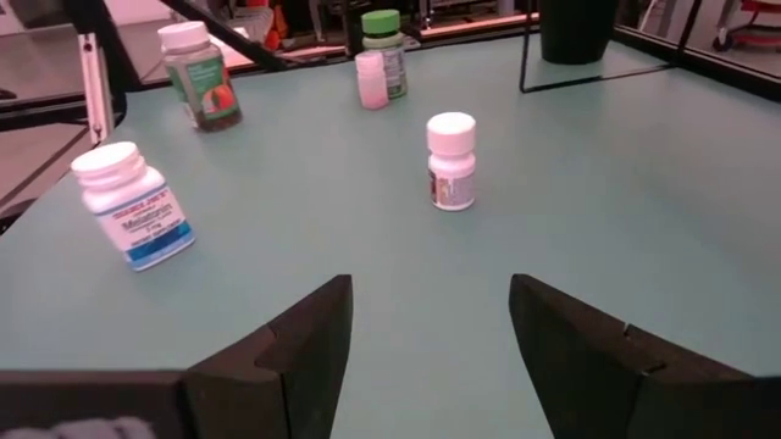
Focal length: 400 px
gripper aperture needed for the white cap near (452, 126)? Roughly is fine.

roughly 3 centimetres

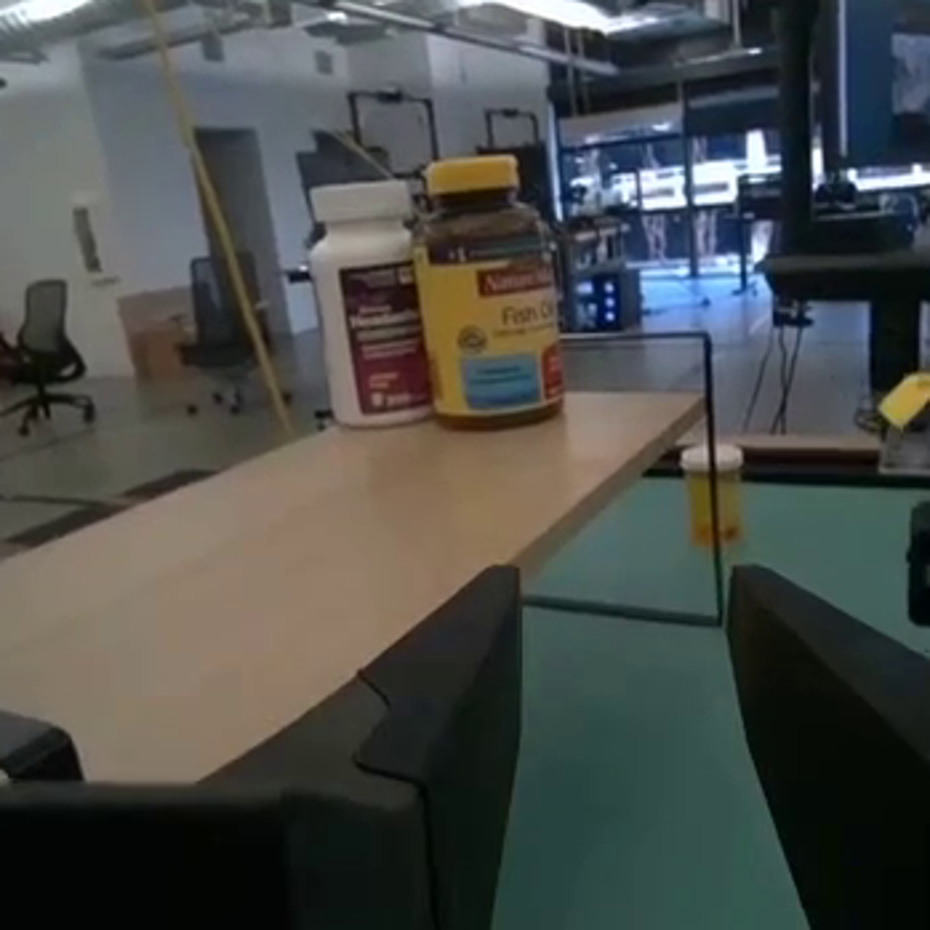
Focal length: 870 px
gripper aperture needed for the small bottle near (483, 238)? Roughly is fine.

roughly 7 centimetres

